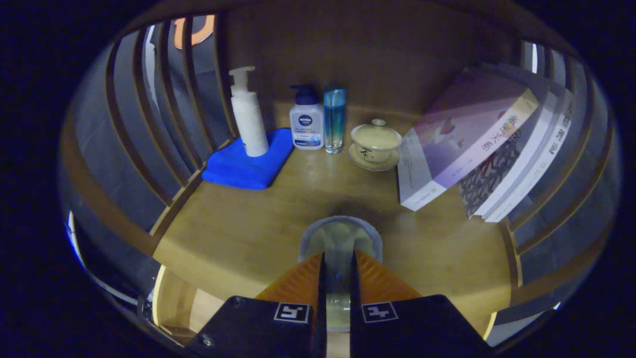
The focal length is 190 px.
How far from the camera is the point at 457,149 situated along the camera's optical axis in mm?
174

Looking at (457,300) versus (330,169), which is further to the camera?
(330,169)

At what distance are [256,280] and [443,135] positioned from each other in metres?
0.315

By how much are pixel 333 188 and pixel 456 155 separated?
18.2 cm

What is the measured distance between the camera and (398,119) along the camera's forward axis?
1.019 feet

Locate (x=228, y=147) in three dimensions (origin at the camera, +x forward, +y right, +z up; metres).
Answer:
(0.355, -0.181, 0.072)

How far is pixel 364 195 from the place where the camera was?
279 mm

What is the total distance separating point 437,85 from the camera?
236 millimetres

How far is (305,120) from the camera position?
1.027 ft

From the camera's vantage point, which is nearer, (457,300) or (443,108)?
(457,300)

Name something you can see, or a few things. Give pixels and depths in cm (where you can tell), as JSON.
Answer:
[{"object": "tall blue bottle", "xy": [334, 118], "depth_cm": 29.5}, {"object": "white pump bottle", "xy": [249, 114], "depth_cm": 28.8}, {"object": "saucer", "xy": [373, 166], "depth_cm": 30.7}, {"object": "blue cap", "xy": [305, 97], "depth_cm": 28.6}, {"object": "folded blue cloth", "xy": [248, 162], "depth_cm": 32.0}, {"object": "clear glass cup", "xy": [339, 234]}]

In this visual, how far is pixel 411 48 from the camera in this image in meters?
0.202

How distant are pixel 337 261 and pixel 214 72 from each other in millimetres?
398

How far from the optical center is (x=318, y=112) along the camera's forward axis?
11.86 inches

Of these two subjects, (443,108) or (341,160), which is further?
(341,160)

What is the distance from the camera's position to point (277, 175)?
323 millimetres

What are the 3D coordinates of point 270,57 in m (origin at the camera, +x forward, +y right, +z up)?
(0.268, -0.090, 0.242)

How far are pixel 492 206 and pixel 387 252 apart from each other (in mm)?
180
